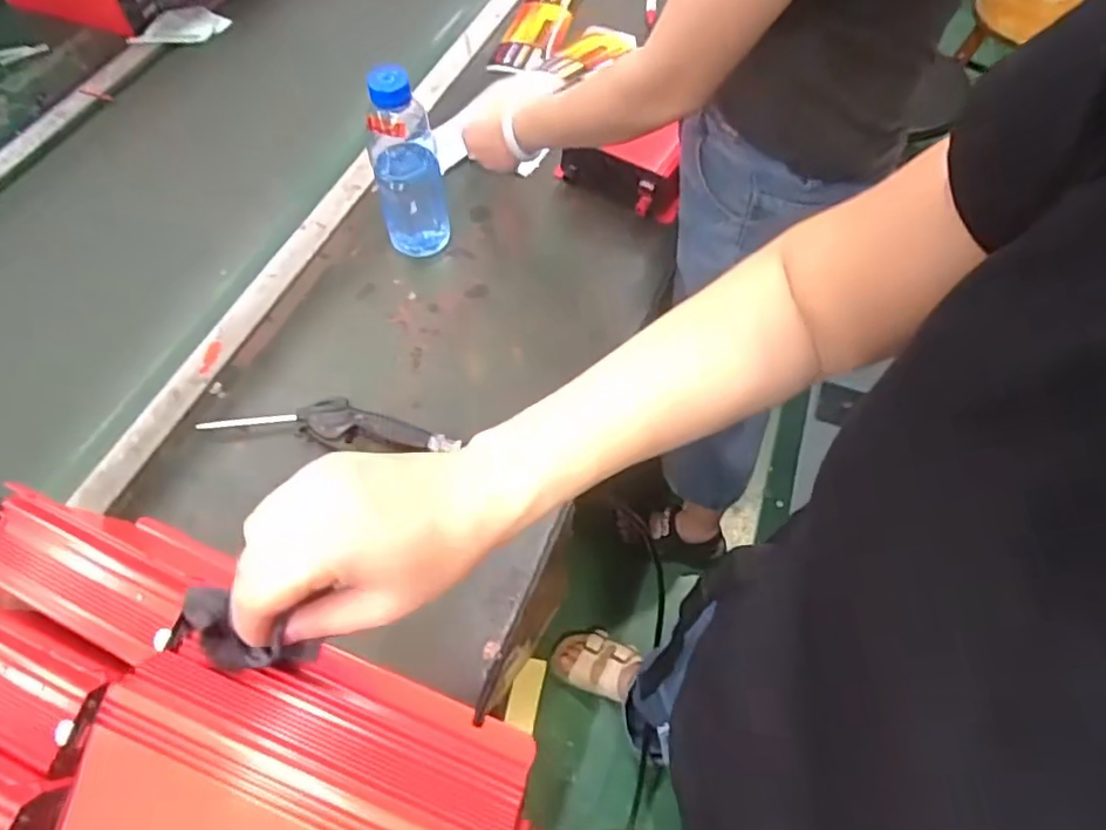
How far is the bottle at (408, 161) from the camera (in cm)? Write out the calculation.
Edge pixels: (382, 64), (426, 257)
Real span ~ 21.4 cm
Span in pixels = sqrt((426 - 382)**2 + (257 - 64)**2) = 198 px
Focal length ~ 680 px
Distance from the camera = focal length * real span / span in pixels = 680 * 21.4 / 198 = 73.5 cm
